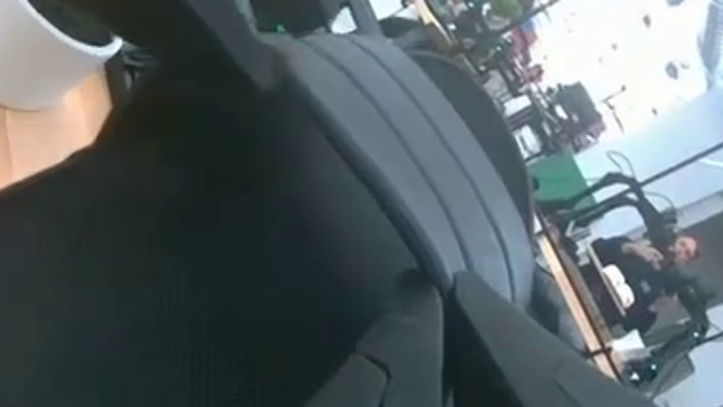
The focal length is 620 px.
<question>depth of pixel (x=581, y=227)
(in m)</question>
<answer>Approximately 3.35 m</answer>
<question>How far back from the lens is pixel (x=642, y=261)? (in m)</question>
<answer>Approximately 3.24 m</answer>
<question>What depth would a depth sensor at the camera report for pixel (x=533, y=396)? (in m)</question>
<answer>Approximately 0.06 m</answer>
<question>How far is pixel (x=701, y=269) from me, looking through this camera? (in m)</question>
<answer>Approximately 3.39 m</answer>
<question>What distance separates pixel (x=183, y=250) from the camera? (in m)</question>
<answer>Approximately 0.12 m</answer>
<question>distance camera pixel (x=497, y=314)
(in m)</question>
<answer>Approximately 0.08 m</answer>
